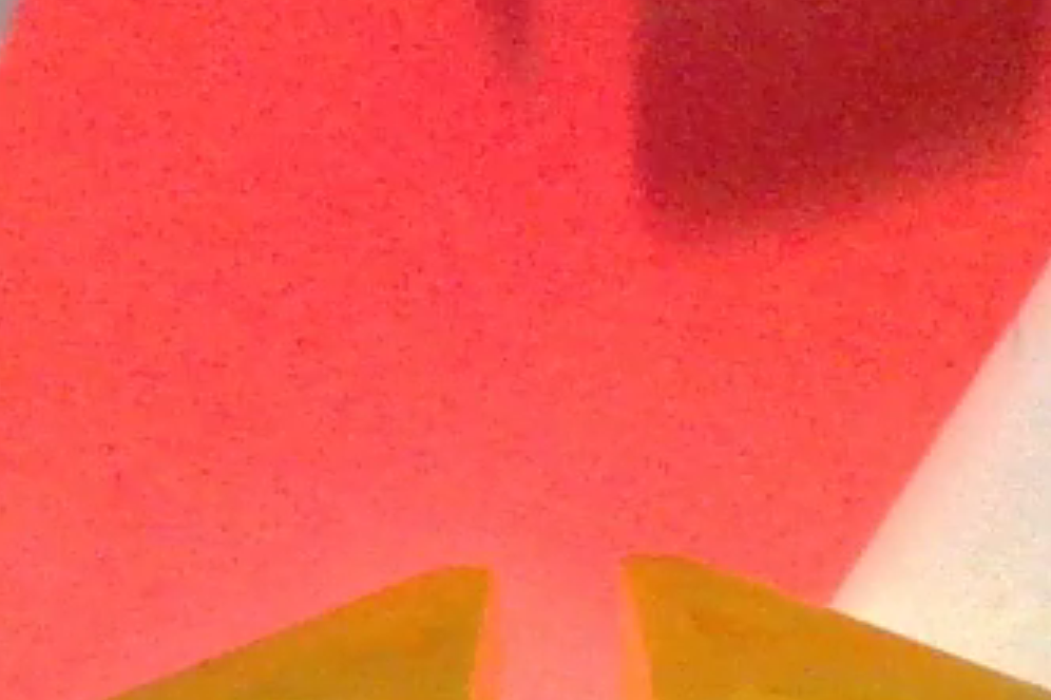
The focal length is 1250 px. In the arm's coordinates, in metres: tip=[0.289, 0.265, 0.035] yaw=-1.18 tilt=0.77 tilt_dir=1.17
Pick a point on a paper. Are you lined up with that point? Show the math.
Paper: at (558, 121)
Where the gripper would land if it went straight down: (687, 561)
Error right in the image: about -0.010 m
Error up in the image: about 0.040 m
Image right, in the arm's axes = (cos(yaw), sin(yaw)) = (cos(-1.18), sin(-1.18)) = (0.381, -0.925)
Image up, in the arm's axes = (-sin(yaw), cos(yaw)) = (0.925, 0.381)
Move = error right * image right + error up * image up = -0.010 * (0.381, -0.925) + 0.040 * (0.925, 0.381) = (0.033, 0.024) m
New position = tip + move = (0.289, 0.265) + (0.033, 0.024) = (0.322, 0.289) m
Distance to move = sqrt(0.033^2 + 0.024^2) = 0.041 m
Lined up (within 0.02 m)? 0.041 >= 0.02, so no
